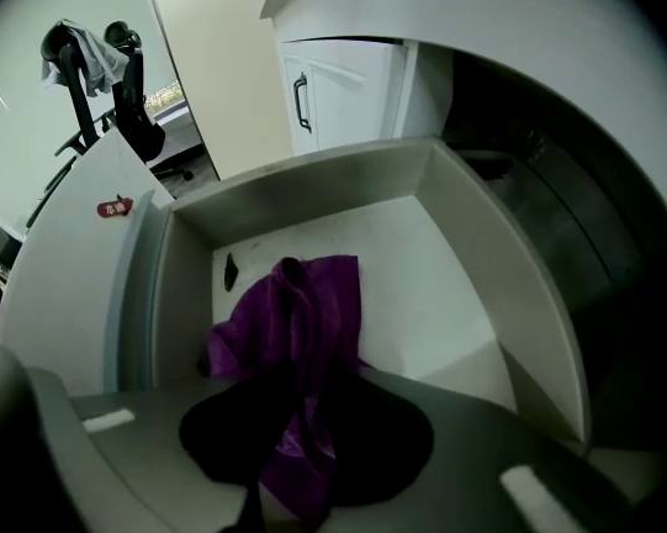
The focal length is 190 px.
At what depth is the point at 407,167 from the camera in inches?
5.38

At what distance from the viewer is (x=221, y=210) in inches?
4.78

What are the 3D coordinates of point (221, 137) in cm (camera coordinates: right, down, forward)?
(-56.0, -67.2, 74.9)

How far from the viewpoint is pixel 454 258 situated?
0.134 m

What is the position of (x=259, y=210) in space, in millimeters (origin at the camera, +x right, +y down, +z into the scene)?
(-56, -44, 134)

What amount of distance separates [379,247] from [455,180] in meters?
0.074

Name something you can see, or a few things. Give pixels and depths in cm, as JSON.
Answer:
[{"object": "open drawer", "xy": [453, 230], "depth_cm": 13.0}]

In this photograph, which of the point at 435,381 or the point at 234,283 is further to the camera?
the point at 234,283

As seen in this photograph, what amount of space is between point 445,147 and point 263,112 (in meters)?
0.980

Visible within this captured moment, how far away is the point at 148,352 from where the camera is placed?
0.213 feet

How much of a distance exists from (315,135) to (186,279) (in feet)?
1.228

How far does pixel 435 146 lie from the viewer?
4.78 inches

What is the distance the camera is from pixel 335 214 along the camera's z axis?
0.160 meters

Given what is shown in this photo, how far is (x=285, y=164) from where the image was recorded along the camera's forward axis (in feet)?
0.374

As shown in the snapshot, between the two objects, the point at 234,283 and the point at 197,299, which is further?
the point at 234,283

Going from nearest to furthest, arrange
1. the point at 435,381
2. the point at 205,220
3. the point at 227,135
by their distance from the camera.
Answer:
the point at 435,381, the point at 205,220, the point at 227,135

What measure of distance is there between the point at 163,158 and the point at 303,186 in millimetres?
1976

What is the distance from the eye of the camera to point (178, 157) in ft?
3.893
